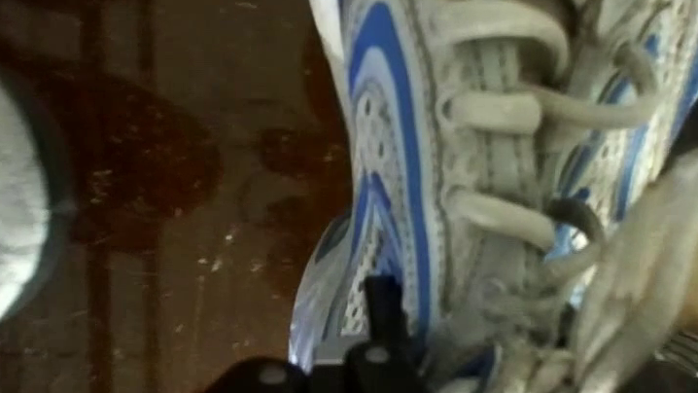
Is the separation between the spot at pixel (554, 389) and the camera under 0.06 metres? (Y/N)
N

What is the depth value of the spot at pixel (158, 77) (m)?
0.337 metres

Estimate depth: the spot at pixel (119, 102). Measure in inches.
13.3 inches

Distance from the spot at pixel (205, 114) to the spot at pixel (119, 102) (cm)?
4.1 centimetres

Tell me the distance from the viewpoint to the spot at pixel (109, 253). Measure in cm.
33.9 centimetres

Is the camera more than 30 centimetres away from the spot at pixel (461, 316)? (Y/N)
N

